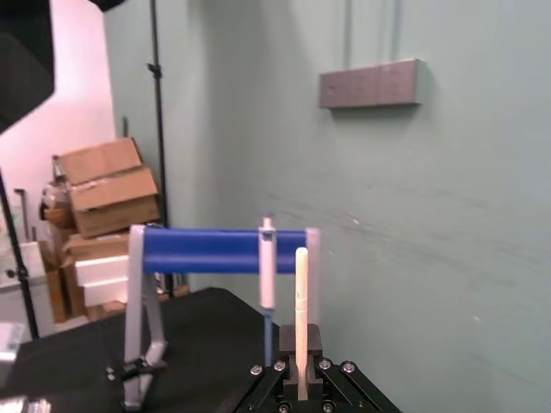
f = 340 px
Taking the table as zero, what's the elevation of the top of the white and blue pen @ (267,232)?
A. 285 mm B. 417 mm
A. 285 mm
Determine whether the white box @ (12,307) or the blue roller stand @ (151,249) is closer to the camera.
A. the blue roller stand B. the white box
A. the blue roller stand
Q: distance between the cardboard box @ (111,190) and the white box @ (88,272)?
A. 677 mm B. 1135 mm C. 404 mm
C. 404 mm
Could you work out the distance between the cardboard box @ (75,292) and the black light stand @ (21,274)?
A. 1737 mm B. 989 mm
B. 989 mm
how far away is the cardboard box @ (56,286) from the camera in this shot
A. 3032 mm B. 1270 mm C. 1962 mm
C. 1962 mm
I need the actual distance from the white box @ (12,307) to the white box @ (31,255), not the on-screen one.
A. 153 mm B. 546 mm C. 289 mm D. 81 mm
C. 289 mm
